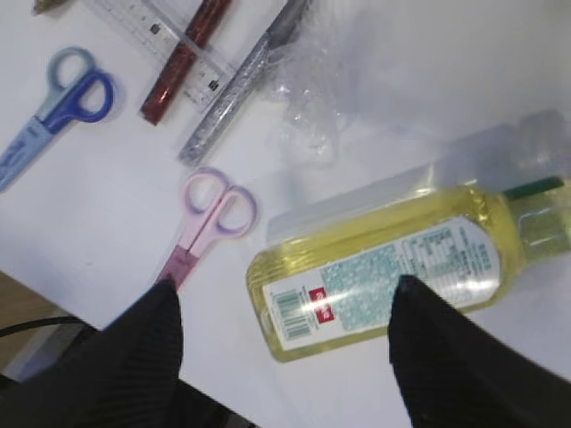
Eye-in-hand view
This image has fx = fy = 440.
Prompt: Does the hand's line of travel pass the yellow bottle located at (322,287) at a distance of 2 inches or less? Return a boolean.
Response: False

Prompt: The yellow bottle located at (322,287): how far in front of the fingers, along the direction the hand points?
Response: About 3.5 inches.

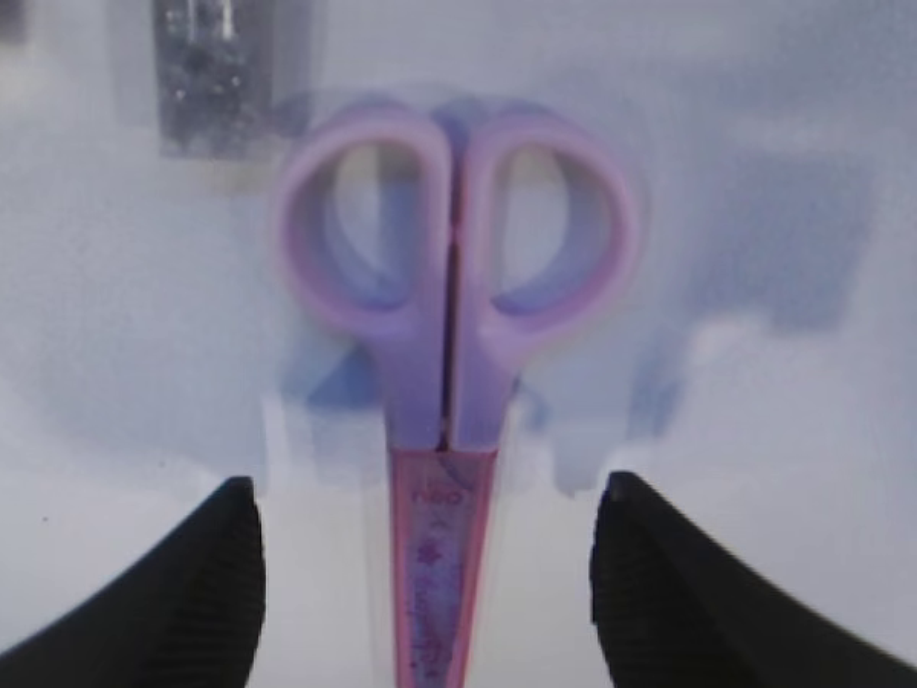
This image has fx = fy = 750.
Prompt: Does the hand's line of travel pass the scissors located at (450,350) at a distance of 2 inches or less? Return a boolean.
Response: True

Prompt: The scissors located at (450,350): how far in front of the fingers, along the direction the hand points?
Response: About 0.3 inches.

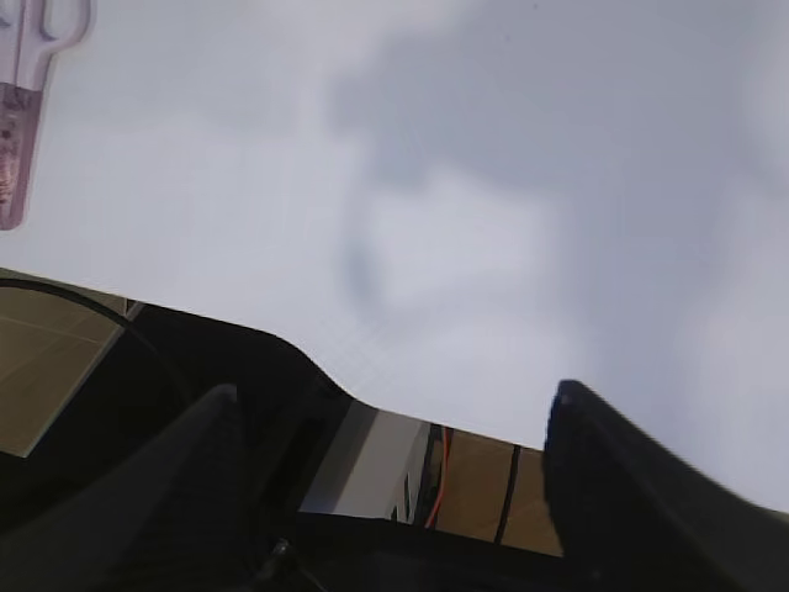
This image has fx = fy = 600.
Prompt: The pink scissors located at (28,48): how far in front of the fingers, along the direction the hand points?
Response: About 7.6 inches.

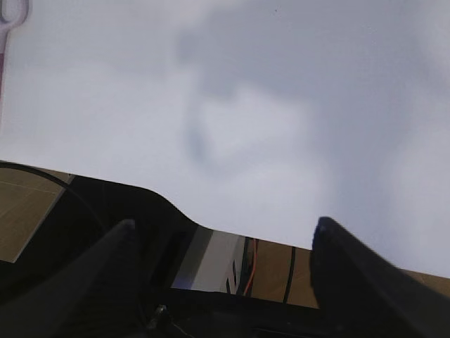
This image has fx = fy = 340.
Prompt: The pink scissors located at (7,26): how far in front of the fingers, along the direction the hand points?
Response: About 7.1 inches.

